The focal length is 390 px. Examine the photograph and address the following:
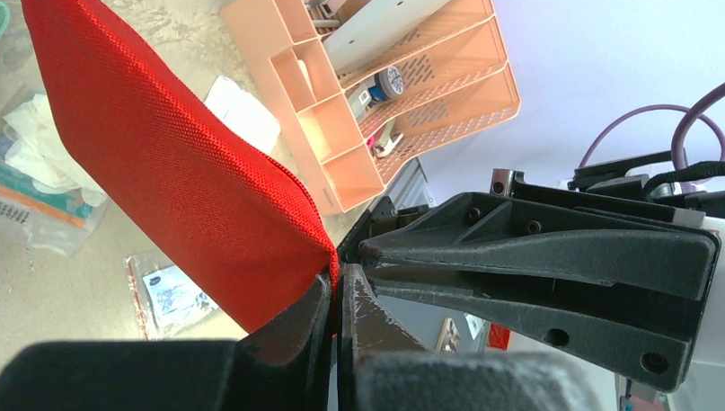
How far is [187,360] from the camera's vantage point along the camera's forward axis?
3.4 cm

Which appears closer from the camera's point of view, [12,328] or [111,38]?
[111,38]

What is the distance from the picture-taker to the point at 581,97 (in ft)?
2.310

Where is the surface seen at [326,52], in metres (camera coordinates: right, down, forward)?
(-0.050, -0.215, 0.543)

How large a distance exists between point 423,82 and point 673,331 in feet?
2.260

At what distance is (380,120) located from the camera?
70.0cm

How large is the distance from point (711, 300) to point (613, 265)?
0.043 meters

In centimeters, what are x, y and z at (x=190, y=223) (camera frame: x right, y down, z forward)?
(-6.7, 0.7, 14.9)

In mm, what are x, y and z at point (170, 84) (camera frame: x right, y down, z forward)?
(-69, -43, 138)

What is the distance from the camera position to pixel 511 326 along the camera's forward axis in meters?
0.152

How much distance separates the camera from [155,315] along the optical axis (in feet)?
1.228

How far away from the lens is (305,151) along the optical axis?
0.563 m

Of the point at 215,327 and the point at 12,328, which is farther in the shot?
the point at 215,327

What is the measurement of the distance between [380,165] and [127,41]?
61.7 centimetres

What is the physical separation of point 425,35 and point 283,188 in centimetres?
66.6

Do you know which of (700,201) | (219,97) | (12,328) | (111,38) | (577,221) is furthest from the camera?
(219,97)

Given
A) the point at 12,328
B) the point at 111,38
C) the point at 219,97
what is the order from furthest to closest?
1. the point at 219,97
2. the point at 12,328
3. the point at 111,38

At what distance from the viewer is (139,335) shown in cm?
36.1

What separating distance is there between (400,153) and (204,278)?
0.627 meters

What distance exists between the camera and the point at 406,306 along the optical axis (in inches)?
29.92

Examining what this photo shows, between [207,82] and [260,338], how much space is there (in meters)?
0.467

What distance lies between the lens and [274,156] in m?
0.547

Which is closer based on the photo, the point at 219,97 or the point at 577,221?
the point at 577,221
